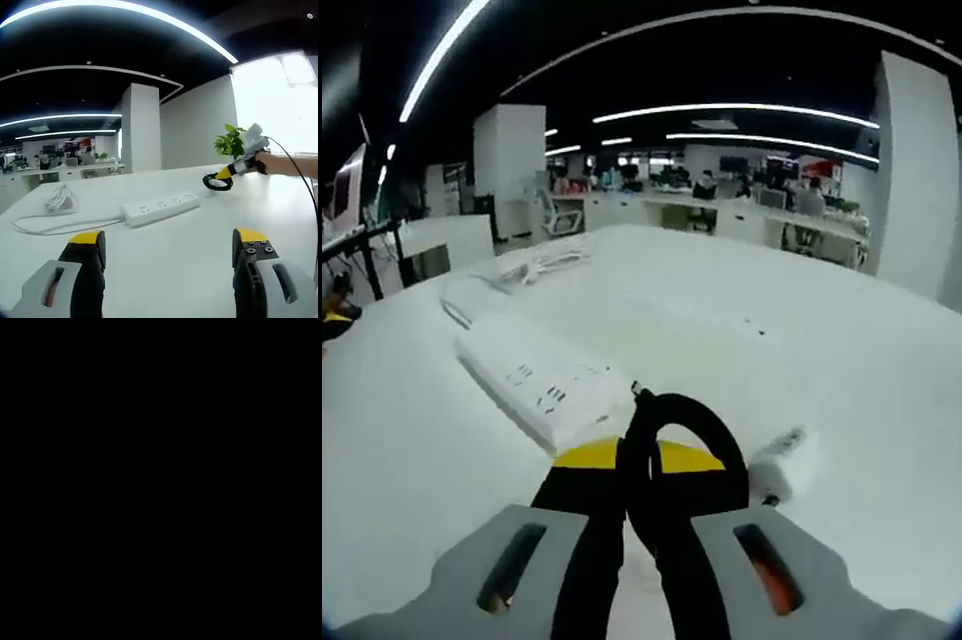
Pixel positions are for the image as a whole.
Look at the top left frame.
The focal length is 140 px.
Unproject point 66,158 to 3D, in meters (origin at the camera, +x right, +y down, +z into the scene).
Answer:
(-2.648, -0.048, 3.396)

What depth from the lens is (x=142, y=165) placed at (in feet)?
9.485

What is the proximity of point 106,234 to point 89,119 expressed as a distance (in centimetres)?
555.4

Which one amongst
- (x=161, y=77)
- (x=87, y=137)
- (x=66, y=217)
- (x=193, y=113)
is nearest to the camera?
(x=66, y=217)

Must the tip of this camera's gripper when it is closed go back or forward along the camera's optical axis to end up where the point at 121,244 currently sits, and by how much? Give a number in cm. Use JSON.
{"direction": "forward", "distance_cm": 7.5}

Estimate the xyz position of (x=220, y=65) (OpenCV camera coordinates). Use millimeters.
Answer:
(1242, -1980, 2265)

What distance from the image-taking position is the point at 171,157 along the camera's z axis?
394.2 cm

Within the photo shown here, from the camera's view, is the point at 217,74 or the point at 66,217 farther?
the point at 217,74

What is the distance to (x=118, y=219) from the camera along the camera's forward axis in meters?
0.295

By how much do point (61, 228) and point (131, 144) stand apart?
2.617 meters

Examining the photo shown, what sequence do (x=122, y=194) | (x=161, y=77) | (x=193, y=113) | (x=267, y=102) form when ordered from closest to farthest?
(x=122, y=194) → (x=267, y=102) → (x=161, y=77) → (x=193, y=113)

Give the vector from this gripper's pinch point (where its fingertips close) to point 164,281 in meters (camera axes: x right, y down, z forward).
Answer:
(0.001, 0.083, -0.004)

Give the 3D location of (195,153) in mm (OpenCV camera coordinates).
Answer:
(852, -135, 3190)

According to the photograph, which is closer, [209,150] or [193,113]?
[209,150]

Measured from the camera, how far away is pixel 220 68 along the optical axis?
2342 millimetres

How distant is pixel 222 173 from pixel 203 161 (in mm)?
2743

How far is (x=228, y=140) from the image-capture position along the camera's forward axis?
3.183ft

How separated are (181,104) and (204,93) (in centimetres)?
81.9

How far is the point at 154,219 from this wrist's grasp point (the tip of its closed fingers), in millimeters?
179

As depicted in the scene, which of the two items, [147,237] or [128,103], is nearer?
[147,237]

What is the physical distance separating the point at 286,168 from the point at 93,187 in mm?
776

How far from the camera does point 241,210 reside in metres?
0.292

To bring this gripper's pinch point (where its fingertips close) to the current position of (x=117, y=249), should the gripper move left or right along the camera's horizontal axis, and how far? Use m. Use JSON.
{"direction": "left", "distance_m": 0.071}

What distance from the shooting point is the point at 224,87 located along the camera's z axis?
2.382 metres

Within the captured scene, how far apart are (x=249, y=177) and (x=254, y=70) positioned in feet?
7.744

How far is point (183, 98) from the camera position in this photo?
347.1cm

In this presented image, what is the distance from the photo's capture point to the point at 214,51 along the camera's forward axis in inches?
73.88
